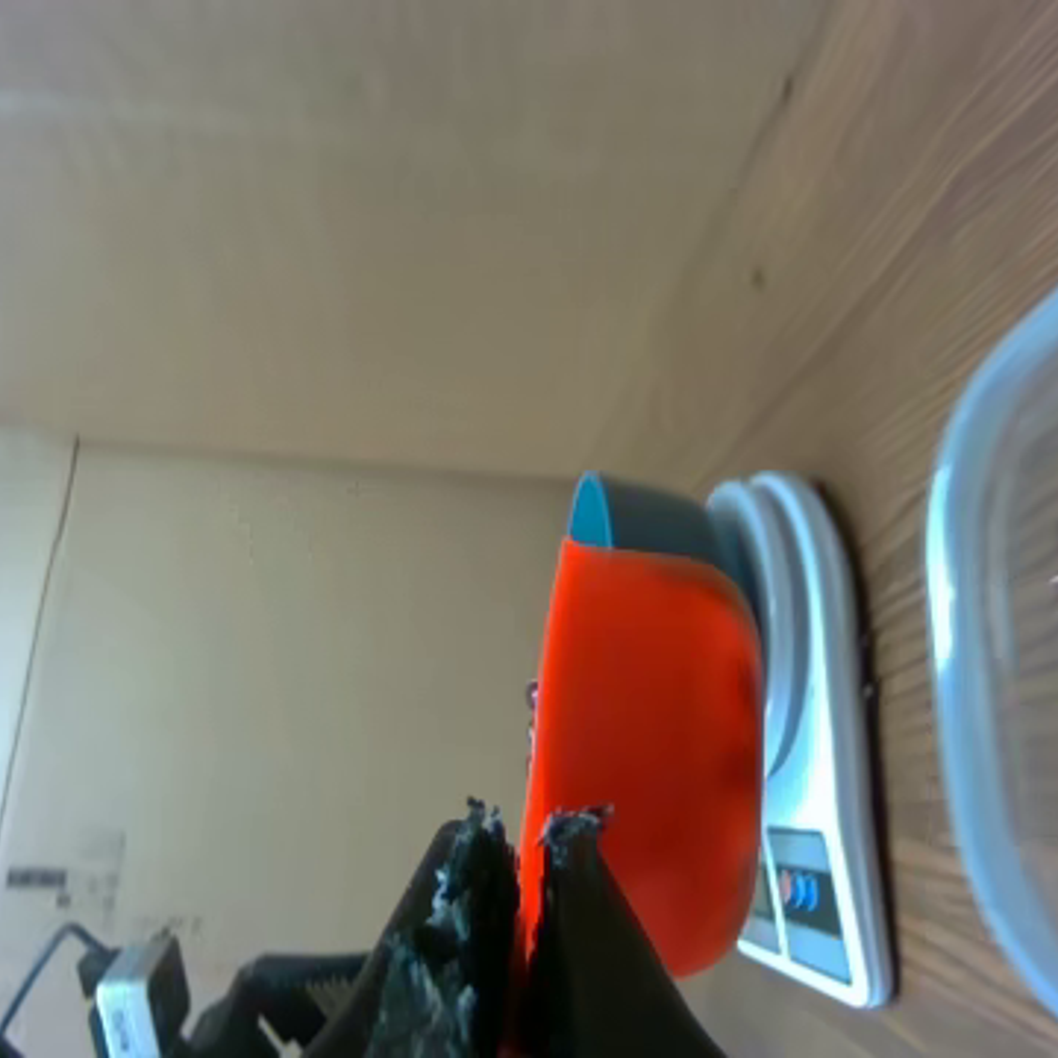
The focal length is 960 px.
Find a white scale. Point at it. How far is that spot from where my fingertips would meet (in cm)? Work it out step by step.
Where the fingertips would meet: at (540, 875), depth ≈ 9.5 cm
White scale: at (815, 936), depth ≈ 37.6 cm
Forward = object depth − fingertip depth = 37.6 − 9.5 = 28.1 cm
Right of the fingertips ≈ 10.8 cm
Down from the fingertips ≈ 12.8 cm
Distance = √(forward² + right² + down²) = √(28.1² + 10.8² + 12.8²) = 32.7 cm
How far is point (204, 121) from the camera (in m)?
0.561
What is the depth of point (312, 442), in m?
1.154
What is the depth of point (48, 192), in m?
0.642
